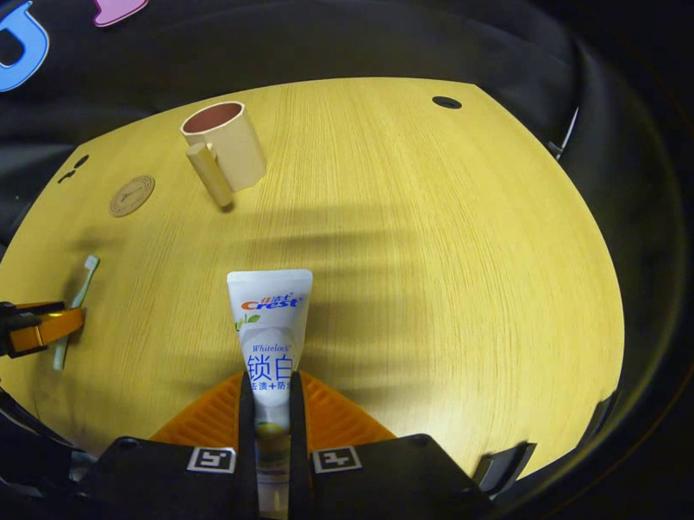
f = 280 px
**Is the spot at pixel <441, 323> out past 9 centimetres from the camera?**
Yes

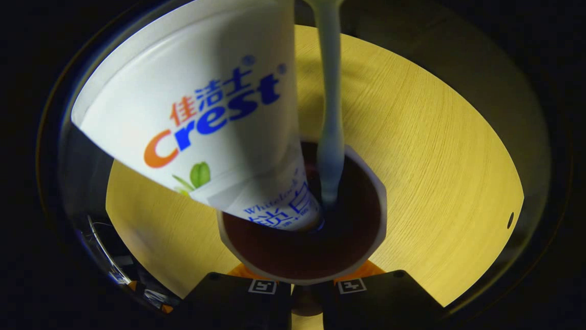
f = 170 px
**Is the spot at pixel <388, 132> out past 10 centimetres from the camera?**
Yes

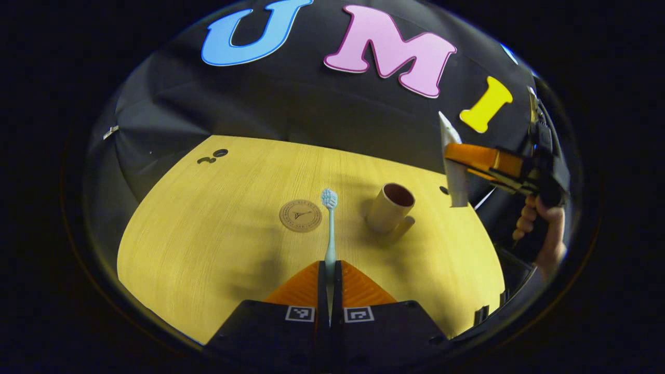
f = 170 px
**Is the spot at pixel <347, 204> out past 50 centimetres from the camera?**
No

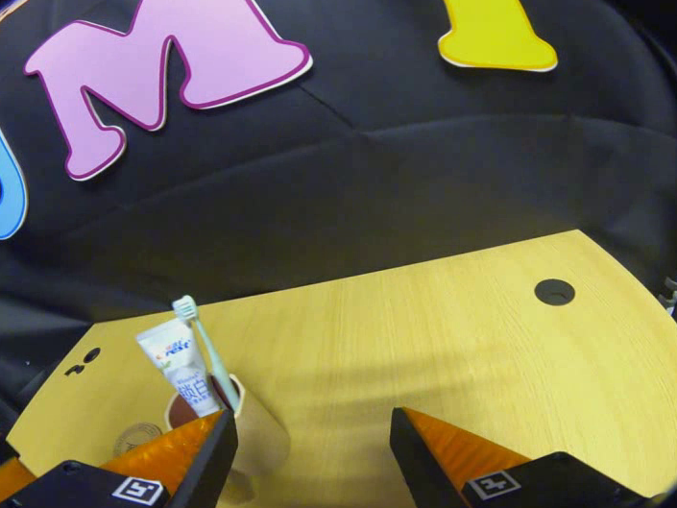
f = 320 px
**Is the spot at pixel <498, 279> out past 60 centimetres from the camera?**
No

